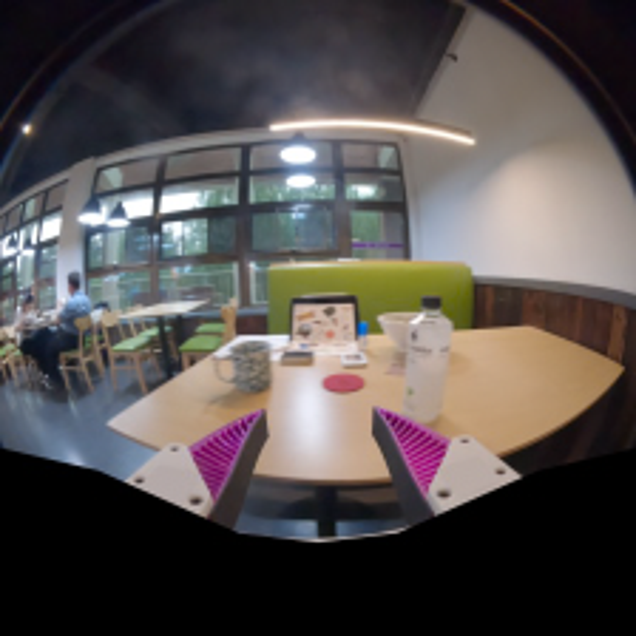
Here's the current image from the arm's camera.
I need to know: is the spot at pixel (350, 407) over 0.7 m from the camera? Answer in JSON. -> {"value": false}
Depth reading at the pale wooden table @ (313, 413)? (in meters) Answer in JSON. -> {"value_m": 0.40}
The spot at pixel (231, 373) and the pale cup-like vessel @ (245, 364): which of them is farther from the lens? Answer in JSON. -> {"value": "spot at pixel (231, 373)"}
What distance separates the pale wooden table @ (313, 413) from the pale cup-like vessel @ (245, 364)? (in meters) Answer in JSON. -> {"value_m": 0.17}
The green bench @ (370, 293) — depth? (in meters) Answer in JSON. -> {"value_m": 1.54}
Tell me the distance between the camera and the spot at pixel (163, 171). (in meters) Answer in JSON. -> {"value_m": 2.57}
Which sits further from the lens, the spot at pixel (387, 248) or the spot at pixel (464, 282)? Answer in JSON. -> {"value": "spot at pixel (387, 248)"}
